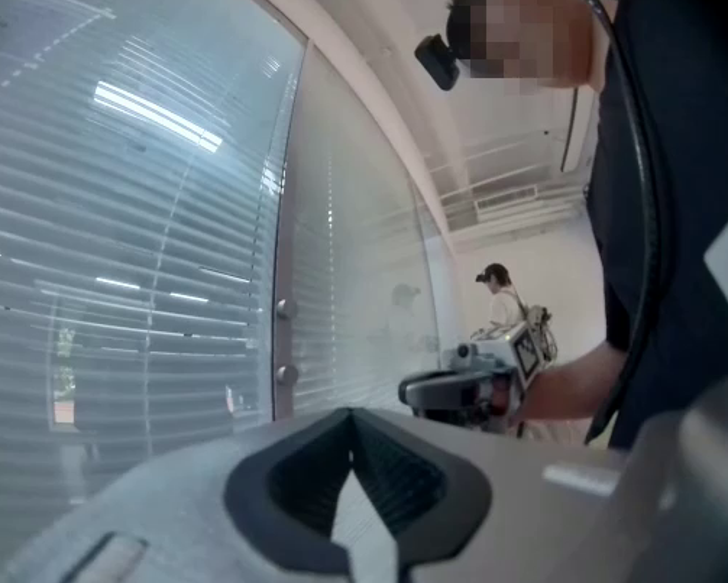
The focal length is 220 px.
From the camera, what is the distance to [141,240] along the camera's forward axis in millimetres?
158

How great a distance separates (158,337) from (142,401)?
6.6 cm

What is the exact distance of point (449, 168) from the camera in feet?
8.492

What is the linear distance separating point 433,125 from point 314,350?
8.764ft

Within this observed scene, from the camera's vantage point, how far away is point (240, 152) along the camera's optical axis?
284 millimetres

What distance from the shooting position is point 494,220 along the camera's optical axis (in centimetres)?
272.9

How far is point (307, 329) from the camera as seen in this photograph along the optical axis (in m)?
0.337

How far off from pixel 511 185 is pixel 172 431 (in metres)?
3.770

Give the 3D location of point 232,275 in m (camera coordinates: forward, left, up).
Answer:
(0.247, 0.166, 0.022)

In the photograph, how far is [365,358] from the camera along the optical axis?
48.0cm

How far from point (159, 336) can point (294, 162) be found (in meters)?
0.368

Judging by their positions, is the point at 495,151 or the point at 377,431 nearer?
the point at 377,431

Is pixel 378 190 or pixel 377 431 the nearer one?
pixel 377 431

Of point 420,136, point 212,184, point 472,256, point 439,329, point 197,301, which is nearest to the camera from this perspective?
point 197,301

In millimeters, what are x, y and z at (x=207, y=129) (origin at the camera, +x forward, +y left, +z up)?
(234, 223, 247)

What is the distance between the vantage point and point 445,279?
5.717 ft

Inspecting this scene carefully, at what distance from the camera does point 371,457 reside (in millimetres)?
81

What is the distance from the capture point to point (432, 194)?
231.0 centimetres

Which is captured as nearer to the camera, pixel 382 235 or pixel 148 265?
pixel 148 265

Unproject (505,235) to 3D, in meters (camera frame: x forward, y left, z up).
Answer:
(3.010, -2.130, 0.849)

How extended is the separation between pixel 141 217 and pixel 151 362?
0.509 ft

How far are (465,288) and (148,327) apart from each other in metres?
3.364

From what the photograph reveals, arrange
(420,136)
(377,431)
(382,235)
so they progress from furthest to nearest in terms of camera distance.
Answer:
(420,136) → (382,235) → (377,431)
